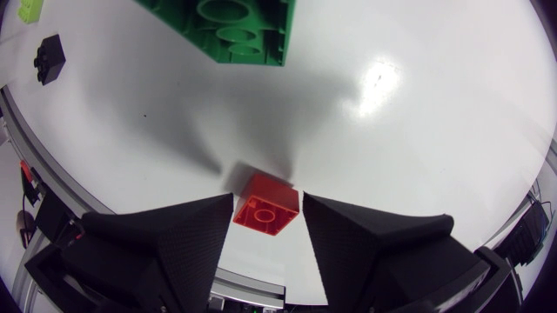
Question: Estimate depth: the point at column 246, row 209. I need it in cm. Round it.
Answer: 12cm

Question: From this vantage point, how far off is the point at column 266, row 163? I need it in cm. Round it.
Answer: 12cm

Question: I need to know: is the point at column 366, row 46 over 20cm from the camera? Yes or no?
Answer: no

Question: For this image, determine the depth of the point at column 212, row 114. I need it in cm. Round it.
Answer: 11cm

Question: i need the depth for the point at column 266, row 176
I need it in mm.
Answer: 128mm

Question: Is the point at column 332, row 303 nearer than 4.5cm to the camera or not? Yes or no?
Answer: no

